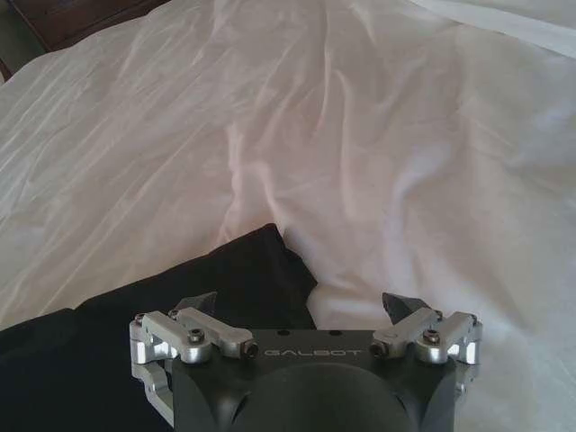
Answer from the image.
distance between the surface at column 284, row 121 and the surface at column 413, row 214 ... 232mm
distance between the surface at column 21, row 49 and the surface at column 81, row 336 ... 3237mm
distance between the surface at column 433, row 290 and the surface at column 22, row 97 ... 1306mm
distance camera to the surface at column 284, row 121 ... 467mm
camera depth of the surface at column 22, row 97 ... 1079mm
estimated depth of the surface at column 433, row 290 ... 258mm
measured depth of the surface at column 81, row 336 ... 315mm
